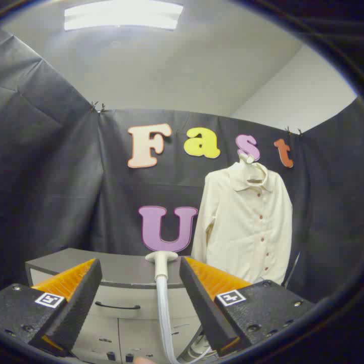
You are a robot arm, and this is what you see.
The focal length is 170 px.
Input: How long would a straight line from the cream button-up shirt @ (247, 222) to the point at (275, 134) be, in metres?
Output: 1.163 metres.
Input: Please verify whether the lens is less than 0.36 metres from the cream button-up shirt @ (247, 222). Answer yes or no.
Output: No.
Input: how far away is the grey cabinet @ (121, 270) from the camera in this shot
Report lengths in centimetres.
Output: 37.7 centimetres.
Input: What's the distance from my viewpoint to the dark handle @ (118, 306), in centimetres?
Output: 26.0 centimetres.
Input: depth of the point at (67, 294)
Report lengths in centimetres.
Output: 6.6 centimetres.
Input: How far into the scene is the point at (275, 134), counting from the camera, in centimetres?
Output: 128.3 centimetres.
